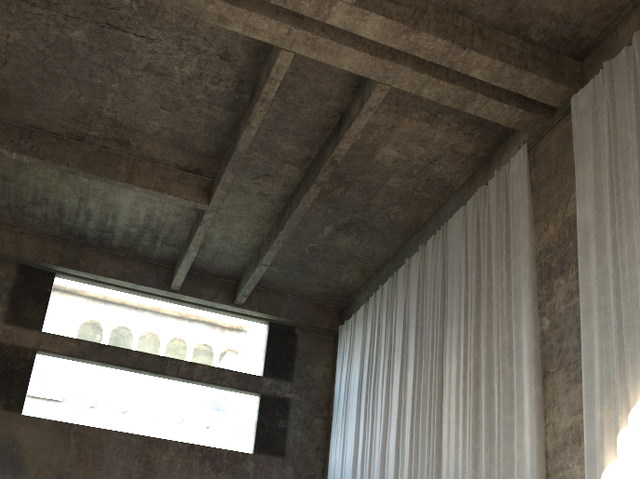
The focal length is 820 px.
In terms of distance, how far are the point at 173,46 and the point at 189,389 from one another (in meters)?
35.2

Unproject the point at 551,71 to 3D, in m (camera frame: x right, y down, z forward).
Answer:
(3.17, -2.29, 11.40)

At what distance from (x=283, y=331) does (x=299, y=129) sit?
6473 millimetres

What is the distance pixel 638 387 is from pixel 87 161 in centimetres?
992

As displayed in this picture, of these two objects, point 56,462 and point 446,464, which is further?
point 56,462

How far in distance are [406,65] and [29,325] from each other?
985 centimetres

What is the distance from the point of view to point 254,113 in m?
12.5

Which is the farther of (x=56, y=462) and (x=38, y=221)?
(x=38, y=221)

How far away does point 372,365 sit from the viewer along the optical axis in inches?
628

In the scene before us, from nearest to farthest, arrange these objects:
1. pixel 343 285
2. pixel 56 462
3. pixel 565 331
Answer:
pixel 565 331 → pixel 56 462 → pixel 343 285

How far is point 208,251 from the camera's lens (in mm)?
17483

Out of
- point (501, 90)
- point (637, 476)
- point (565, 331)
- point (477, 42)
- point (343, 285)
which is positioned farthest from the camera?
point (343, 285)

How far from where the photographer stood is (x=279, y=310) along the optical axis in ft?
61.2

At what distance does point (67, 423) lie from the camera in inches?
640

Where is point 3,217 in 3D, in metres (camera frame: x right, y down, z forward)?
(-6.33, -0.41, 17.03)

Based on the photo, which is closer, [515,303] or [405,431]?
[515,303]

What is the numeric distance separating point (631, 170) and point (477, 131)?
3.90 meters

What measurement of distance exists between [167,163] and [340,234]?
3.65 m

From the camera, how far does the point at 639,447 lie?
8.04m

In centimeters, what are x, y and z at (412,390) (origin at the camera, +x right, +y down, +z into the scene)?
(158, 258, 1378)

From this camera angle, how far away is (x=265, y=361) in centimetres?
1833

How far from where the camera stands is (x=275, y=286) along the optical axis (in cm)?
1858

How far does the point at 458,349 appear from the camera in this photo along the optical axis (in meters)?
12.6
